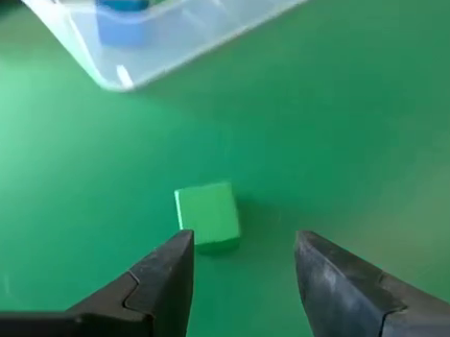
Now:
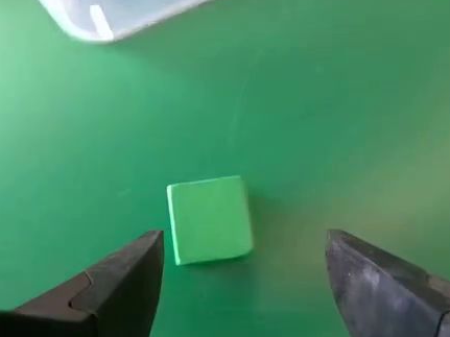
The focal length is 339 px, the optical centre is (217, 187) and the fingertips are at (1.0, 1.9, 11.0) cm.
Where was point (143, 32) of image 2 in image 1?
[156, 82]
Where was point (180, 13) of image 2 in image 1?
[188, 62]
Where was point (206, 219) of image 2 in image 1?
[202, 213]
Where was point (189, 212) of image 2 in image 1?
[190, 208]
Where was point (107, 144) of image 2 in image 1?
[127, 164]
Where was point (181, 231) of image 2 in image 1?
[186, 224]
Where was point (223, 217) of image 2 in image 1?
[215, 211]
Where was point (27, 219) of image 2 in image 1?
[68, 225]
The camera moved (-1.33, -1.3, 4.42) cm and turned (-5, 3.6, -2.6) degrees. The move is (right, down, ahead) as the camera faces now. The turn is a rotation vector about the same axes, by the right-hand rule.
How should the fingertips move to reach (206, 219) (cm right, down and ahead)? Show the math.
In image 1: (202, 213)
Lens distortion: small
Corrected for the turn = (202, 213) rotated by (5, -3.6, 2.6) degrees = (180, 182)
Disparity in y = 182 - 219 = -37 px
Pixels from centre = 182 - 187 = -5 px
Depth = (focal length * move down - pixels from centre * move ahead) / disparity = (339 * (-1.3) - (-5) * 4.42) / (-37) = (-440.7 - (-22.1)) / (-37) = -418.6 / (-37) = 11.3 cm
Right of the camera = (x - centre x) * depth / focal length = (206 - 217) * 11.3 / 339 = -0.4 cm
Down from the camera = (y - centre y) * depth / focal length = (219 - 187) * 11.3 / 339 = 1.1 cm
From the fingertips = (right, down, depth) - fingertips = (-0.4, 1.1, 11.3) - (1.0, 1.9, 11.0) = (-1.4, -0.8, 0.3) cm
Between the fingers? maybe
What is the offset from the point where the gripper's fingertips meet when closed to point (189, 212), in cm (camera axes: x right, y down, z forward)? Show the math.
In image 1: (190, 208)
Lens distortion: small
Corrected for the turn = (190, 208) rotated by (5, -3.6, 2.6) degrees = (168, 177)
Disparity in y = 177 - 212 = -35 px
Pixels from centre = 177 - 187 = -10 px
Depth = (focal length * move down - pixels from centre * move ahead) / disparity = (339 * (-1.3) - (-10) * 4.42) / (-35) = (-440.7 - (-44.2)) / (-35) = -396.5 / (-35) = 11.3 cm
Right of the camera = (x - centre x) * depth / focal length = (189 - 217) * 11.3 / 339 = -0.9 cm
Down from the camera = (y - centre y) * depth / focal length = (212 - 187) * 11.3 / 339 = 0.8 cm
From the fingertips = (right, down, depth) - fingertips = (-0.9, 0.8, 11.3) - (1.0, 1.9, 11.0) = (-1.9, -1.1, 0.3) cm
Between the fingers? maybe
